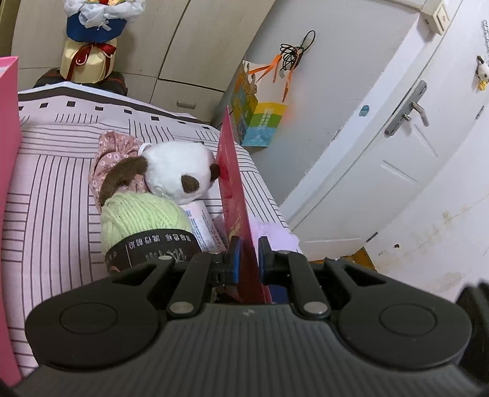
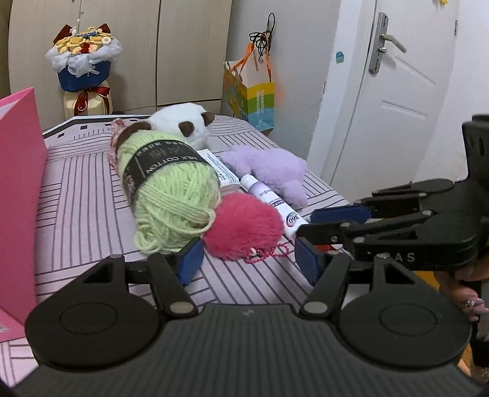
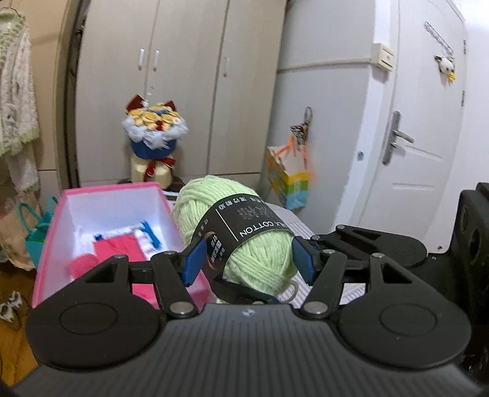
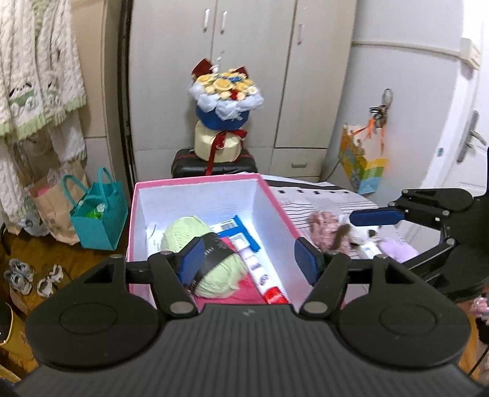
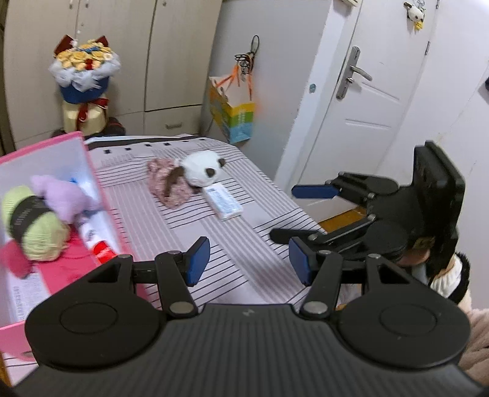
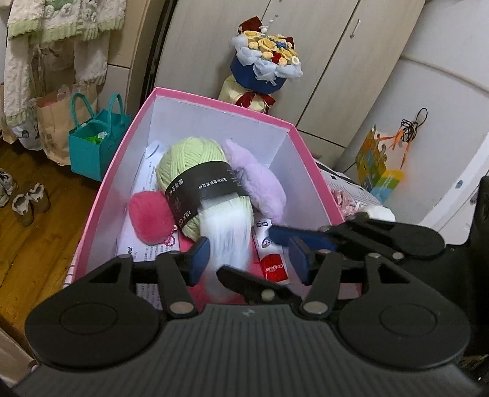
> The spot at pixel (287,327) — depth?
5.0 centimeters
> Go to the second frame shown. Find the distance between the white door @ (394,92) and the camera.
67.3 centimeters
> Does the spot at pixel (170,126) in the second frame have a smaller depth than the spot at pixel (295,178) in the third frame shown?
yep
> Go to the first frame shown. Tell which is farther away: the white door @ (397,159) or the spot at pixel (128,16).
the white door @ (397,159)
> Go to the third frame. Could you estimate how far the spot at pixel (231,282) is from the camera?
14.1 centimeters
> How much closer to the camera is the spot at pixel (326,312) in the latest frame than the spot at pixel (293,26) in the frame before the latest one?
59.1 centimeters
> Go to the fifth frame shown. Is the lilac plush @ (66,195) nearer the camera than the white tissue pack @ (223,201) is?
yep
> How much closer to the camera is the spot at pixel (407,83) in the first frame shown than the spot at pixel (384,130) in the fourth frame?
34.2 centimeters
